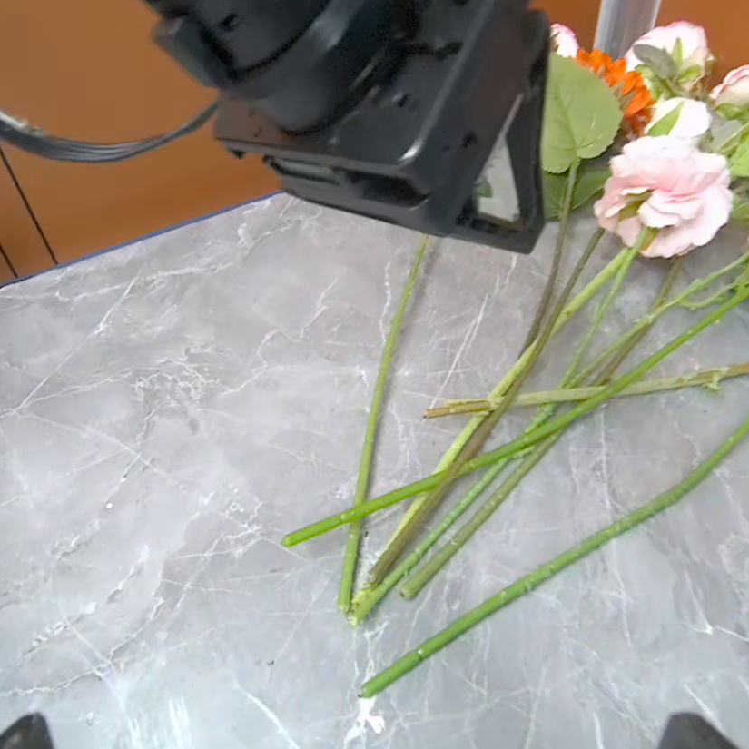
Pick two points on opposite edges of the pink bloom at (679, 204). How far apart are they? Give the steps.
Physical size ≈ 7.5 cm
Edge pixels: (611, 171), (723, 225)
Apparent size = √((723 - 611)² + (225 - 171)²) = 124 px
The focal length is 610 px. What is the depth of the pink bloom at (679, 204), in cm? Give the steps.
Depth = focal length × physical size / apparent size = 610 × 7.5 / 124 = 36.9 cm
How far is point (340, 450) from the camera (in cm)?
35.5
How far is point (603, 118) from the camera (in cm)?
47.4
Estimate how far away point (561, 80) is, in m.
0.490
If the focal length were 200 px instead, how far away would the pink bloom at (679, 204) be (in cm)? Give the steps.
Depth = focal length × physical size / apparent size = 200 × 7.5 / 124 = 12.1 cm
